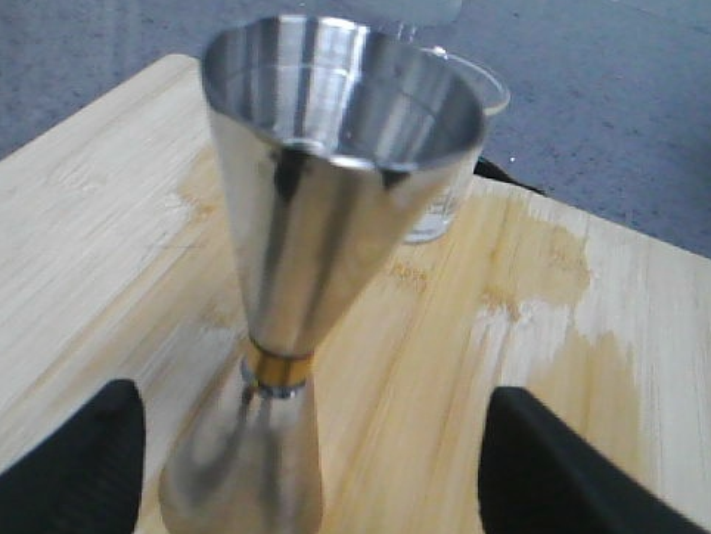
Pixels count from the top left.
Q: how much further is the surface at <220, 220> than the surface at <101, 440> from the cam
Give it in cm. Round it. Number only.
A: 17
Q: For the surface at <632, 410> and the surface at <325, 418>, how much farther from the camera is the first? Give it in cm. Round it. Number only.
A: 4
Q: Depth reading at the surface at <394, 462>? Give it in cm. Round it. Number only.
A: 20
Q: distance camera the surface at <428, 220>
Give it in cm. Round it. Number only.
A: 29
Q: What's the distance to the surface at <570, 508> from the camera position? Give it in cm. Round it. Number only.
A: 9
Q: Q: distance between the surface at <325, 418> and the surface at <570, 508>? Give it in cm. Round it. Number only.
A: 13
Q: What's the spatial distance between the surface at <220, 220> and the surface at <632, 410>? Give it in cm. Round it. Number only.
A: 15
